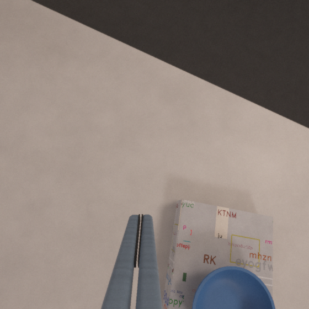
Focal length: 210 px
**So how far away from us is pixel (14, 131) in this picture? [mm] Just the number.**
279

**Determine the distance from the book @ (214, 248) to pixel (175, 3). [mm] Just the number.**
1395

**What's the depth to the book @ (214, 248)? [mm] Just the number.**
243

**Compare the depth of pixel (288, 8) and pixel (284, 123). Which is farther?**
pixel (288, 8)

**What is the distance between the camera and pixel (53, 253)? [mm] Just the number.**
246

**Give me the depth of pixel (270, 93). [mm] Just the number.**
1117

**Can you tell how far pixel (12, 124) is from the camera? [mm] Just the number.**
282

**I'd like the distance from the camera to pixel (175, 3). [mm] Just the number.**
1212

